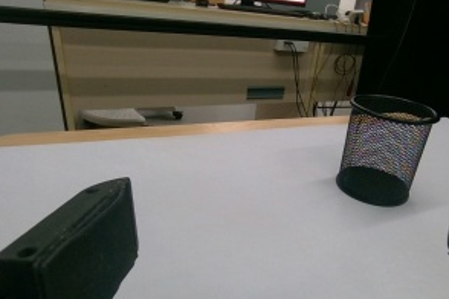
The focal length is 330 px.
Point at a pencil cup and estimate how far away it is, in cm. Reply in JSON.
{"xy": [390, 122], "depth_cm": 31.3}
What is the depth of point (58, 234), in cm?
6.2
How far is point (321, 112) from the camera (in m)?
1.850
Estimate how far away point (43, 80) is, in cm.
119.8
